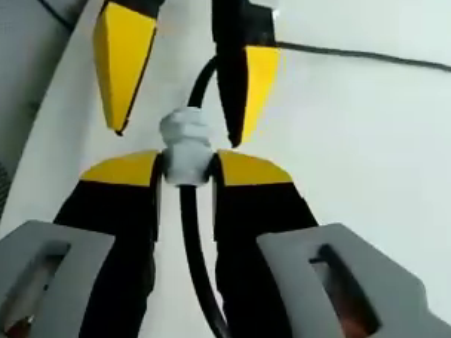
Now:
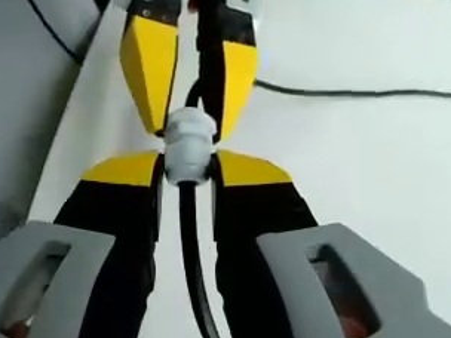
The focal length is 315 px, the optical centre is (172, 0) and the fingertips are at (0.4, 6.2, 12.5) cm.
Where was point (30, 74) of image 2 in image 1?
[13, 41]
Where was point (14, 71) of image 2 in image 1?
out of view
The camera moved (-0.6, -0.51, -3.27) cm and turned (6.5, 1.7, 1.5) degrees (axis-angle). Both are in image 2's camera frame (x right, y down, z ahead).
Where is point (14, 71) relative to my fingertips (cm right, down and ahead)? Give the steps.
In image 1: out of view, so can't triangulate
Depth: about 23.5 cm
Right of the camera: about -13.3 cm
Down from the camera: about 6.0 cm
From the fingertips = (right, down, depth) - fingertips = (-13.3, 6.0, 23.5) - (0.4, 6.2, 12.5) = (-13.7, -0.2, 11.0) cm
Between the fingers? no
